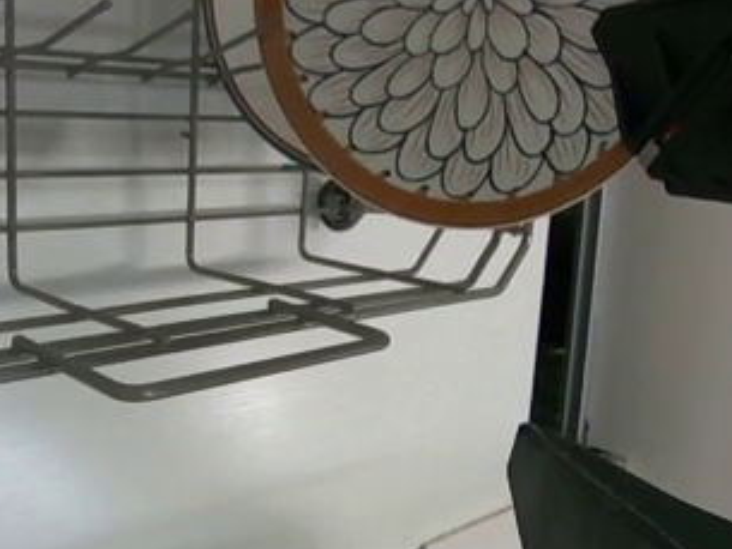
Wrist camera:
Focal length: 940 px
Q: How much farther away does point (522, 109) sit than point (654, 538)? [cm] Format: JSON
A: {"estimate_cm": 35}
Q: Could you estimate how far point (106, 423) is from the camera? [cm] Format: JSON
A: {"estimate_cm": 53}
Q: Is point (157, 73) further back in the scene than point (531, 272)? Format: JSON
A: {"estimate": false}
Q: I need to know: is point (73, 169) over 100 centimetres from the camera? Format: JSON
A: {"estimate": false}
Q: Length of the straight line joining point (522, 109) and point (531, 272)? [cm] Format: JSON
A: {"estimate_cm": 42}
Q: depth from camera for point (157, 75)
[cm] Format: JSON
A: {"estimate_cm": 50}
